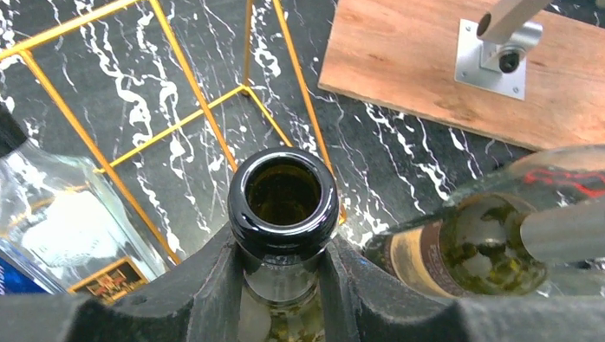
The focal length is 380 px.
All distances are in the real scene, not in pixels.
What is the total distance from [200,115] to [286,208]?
34.4cm

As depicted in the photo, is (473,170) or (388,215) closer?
(388,215)

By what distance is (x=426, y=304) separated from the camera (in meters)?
0.074

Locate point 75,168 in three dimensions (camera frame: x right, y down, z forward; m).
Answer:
(-0.155, -0.002, 0.248)

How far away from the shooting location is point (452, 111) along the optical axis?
48.8 cm

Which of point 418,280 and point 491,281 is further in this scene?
point 418,280

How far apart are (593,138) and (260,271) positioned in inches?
22.35

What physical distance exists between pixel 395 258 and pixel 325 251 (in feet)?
0.757

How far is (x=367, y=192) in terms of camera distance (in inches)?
17.69

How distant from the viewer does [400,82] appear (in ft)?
1.599

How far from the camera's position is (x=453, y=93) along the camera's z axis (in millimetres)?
496

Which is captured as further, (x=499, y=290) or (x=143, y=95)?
(x=143, y=95)

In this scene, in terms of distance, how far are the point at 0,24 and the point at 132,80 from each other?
17.1 centimetres

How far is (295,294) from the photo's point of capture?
0.459 ft

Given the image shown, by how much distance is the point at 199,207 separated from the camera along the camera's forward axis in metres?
0.410

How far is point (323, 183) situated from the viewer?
4.07 inches

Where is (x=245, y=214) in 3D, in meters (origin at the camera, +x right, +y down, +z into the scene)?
(-0.015, 0.011, 0.097)
